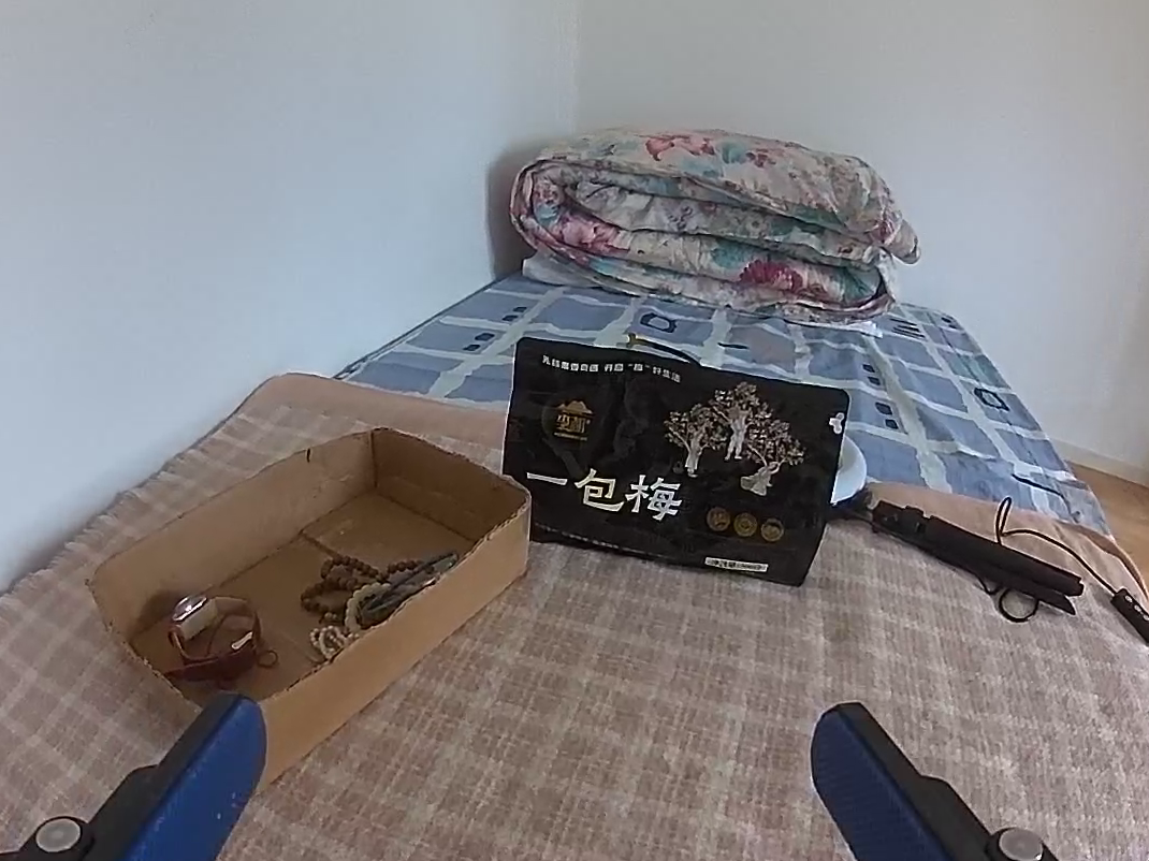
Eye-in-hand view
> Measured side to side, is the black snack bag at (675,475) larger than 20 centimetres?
No.
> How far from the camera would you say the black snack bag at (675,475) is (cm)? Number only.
46.1
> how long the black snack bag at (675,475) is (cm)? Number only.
23.9
